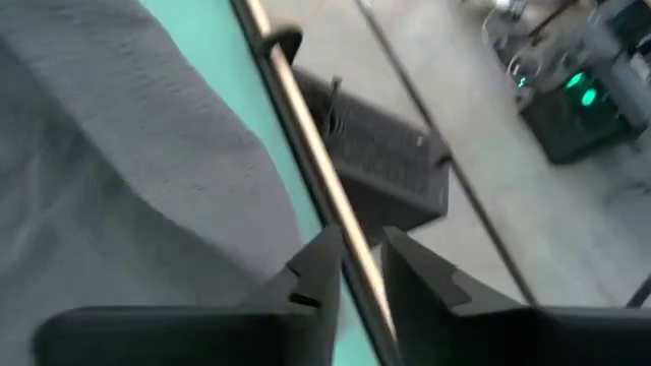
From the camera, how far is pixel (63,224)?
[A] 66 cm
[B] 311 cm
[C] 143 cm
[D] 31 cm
[D]

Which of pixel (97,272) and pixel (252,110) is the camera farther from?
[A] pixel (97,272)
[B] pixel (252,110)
[B]

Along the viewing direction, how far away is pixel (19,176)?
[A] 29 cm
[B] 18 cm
[A]

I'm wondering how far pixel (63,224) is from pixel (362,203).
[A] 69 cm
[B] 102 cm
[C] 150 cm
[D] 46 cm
[A]

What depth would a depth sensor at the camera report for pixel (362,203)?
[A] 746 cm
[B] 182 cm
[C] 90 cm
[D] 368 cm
[C]

